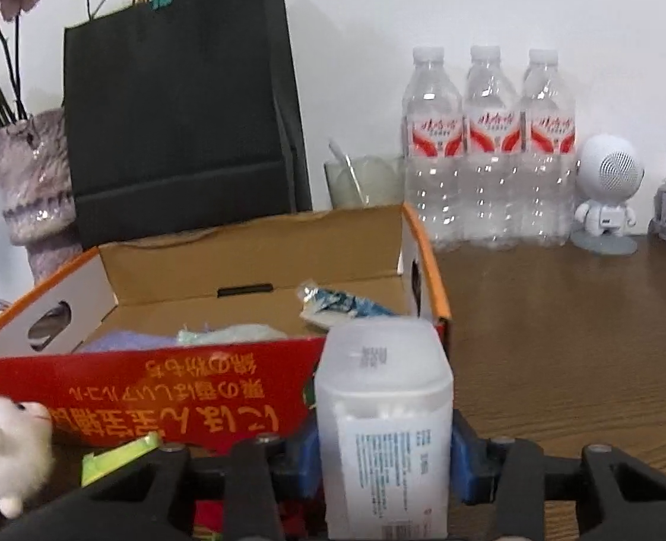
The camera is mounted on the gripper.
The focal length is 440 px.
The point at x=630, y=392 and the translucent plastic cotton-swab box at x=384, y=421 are 20.4 cm apart.
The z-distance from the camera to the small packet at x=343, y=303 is 32.8 cm.
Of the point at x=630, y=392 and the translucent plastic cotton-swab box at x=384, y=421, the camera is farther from the point at x=630, y=392.
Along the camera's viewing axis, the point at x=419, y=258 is 29.4 cm out.
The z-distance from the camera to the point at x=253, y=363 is 19.6 cm.
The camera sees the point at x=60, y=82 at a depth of 49.3 cm.
